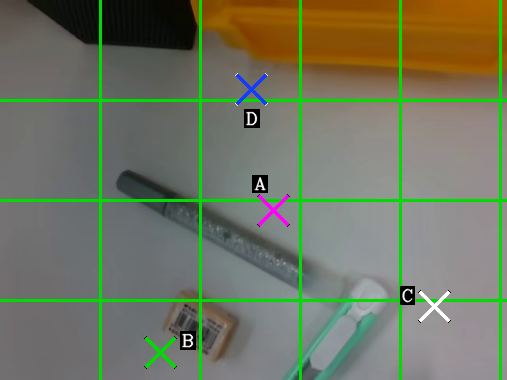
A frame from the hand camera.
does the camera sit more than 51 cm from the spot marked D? No.
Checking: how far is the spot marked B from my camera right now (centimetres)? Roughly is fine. In camera coordinates, the spot marked B has a depth of 25 cm.
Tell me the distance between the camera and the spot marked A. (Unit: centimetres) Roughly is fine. The camera is separated from the spot marked A by 24 cm.
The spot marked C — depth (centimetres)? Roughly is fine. The spot marked C lies at roughly 22 cm from the camera.
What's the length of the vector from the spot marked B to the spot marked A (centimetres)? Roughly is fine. The spot marked A lies at a distance from the spot marked B of about 9 cm.
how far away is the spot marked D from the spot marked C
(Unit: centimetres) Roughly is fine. From the spot marked C to the spot marked D it is 14 cm.
